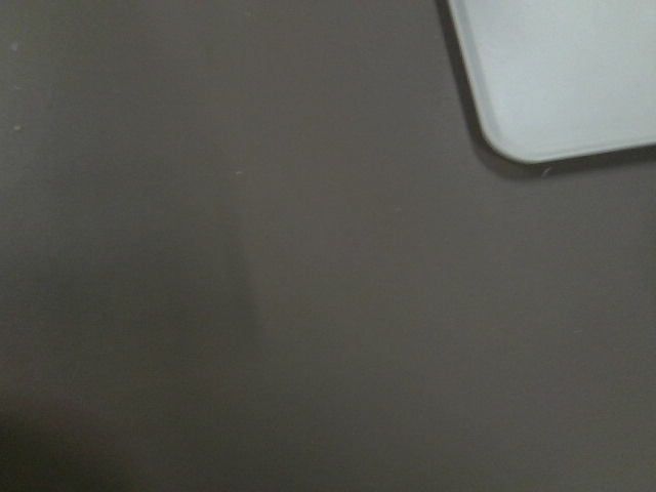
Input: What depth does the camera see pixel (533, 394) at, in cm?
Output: 31.0 centimeters
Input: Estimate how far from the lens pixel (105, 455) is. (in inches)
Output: 12.2 inches
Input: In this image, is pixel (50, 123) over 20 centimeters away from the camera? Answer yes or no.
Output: yes
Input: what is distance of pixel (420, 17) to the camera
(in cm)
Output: 36.9 centimeters
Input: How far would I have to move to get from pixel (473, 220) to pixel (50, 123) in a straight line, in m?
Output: 0.322 meters
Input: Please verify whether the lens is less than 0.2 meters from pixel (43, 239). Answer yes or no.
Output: no
